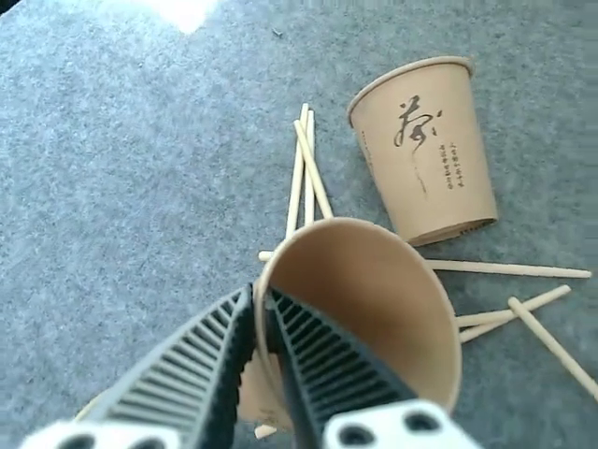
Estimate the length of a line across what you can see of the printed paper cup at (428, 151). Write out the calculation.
Physical size ≈ 5.3 cm
Opposite edges: (370, 171), (480, 134)
Size in the image = sqrt((480 - 370)^2 + (171 - 134)^2) = 116 px
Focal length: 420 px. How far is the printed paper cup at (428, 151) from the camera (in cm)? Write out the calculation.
Distance from the camera = focal length * physical size / size in the image = 420 * 5.3 / 116 = 19.2 cm
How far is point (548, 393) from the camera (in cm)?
21.8
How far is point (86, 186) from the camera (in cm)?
23.3
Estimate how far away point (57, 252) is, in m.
0.226
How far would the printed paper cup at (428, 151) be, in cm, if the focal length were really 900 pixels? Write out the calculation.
Distance from the camera = focal length * physical size / size in the image = 900 * 5.3 / 116 = 41.1 cm
